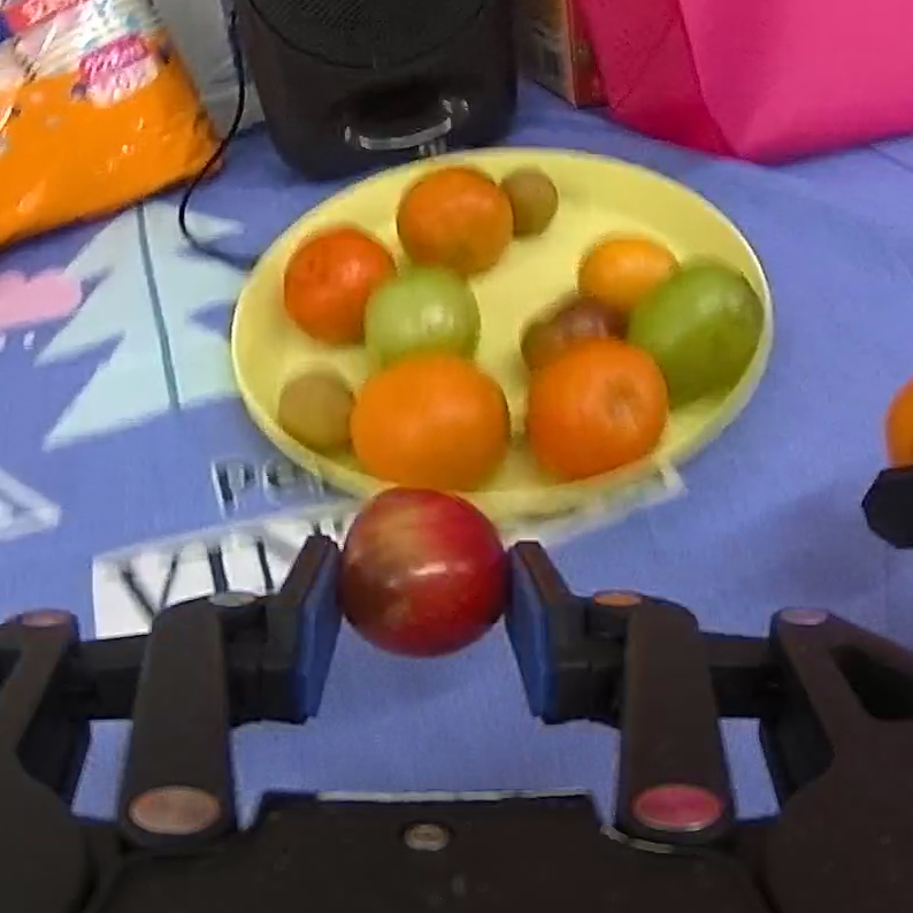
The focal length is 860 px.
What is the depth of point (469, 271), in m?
0.320
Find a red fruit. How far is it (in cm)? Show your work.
Position in the image: (420, 560)
Edge pixels: (419, 656), (429, 490)
Size in pixels = √((429 - 419)² + (656 - 490)²) = 166 px
Physical size ≈ 2.9 cm
Distance from the camera = focal length · physical size / size in pixels = 860 · 2.9 / 166 = 15.0 cm
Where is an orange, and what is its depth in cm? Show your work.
Position in the image: (432, 420)
Edge pixels: (351, 422), (509, 422)
Size in pixels = 509 - 351 = 158 px
Physical size ≈ 4.4 cm
Distance from the camera = focal length · physical size / size in pixels = 860 · 4.4 / 158 = 23.9 cm
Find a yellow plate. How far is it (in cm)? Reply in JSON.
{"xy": [605, 197], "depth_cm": 34.5}
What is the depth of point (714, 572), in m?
0.214
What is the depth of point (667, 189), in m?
0.325
